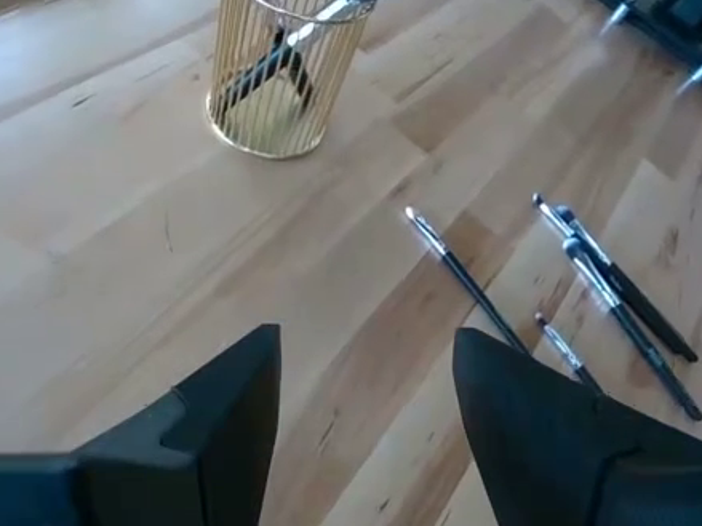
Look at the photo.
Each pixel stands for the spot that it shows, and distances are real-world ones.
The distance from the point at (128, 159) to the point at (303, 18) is 12.8 cm.
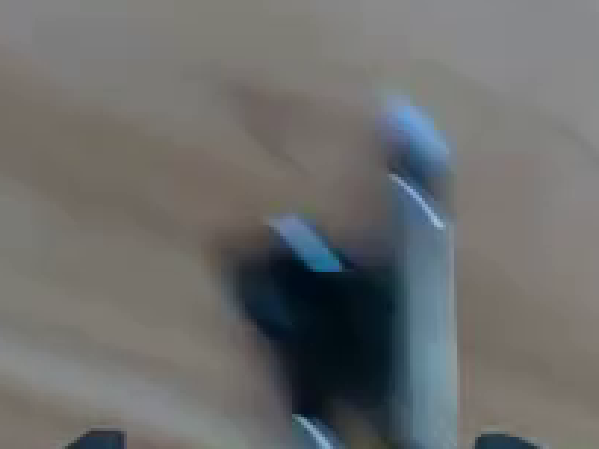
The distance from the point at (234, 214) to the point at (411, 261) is 2.6 cm.
